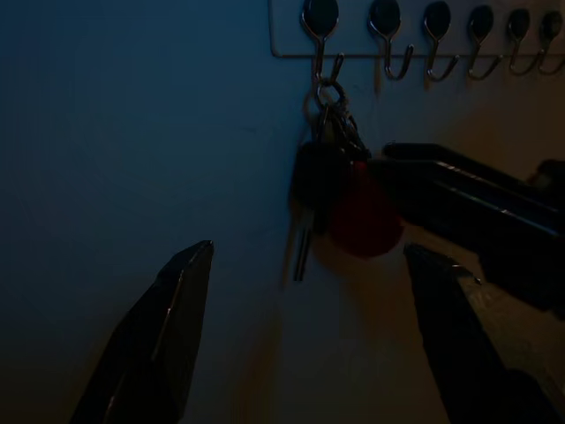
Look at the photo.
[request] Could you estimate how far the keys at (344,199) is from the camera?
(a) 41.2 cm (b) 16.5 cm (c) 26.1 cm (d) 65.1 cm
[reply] (b)
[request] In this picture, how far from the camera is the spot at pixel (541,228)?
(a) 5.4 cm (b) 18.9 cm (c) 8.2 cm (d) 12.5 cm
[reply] (d)
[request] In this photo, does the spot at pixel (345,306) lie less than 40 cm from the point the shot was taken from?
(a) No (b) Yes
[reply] (b)
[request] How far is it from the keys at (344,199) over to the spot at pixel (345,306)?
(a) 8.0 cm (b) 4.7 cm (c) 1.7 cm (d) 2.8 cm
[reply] (a)
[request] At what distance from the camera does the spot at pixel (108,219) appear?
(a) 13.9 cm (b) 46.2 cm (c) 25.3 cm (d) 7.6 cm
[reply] (a)
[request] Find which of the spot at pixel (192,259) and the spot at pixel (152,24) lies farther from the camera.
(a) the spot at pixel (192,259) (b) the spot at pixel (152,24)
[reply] (b)
